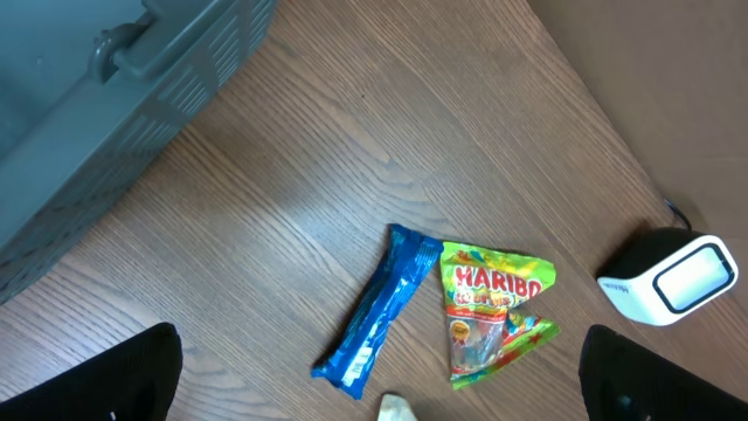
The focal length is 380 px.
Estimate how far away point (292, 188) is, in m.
0.398
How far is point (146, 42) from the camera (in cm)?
16.8
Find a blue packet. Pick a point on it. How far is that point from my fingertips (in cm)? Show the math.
Where the fingertips would meet: pixel (371, 346), depth ~ 9.5 cm
Blue packet: pixel (414, 252), depth ~ 38.8 cm
Ahead = object depth - fingertip depth = 38.8 - 9.5 = 29.3 cm
Right of the fingertips ~ 4.0 cm
Down from the fingertips ~ 0.7 cm
Total distance = sqrt(ahead**2 + right**2 + down**2) = sqrt(29.3**2 + 4.0**2 + 0.7**2) = 29.6 cm
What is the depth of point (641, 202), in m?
0.525
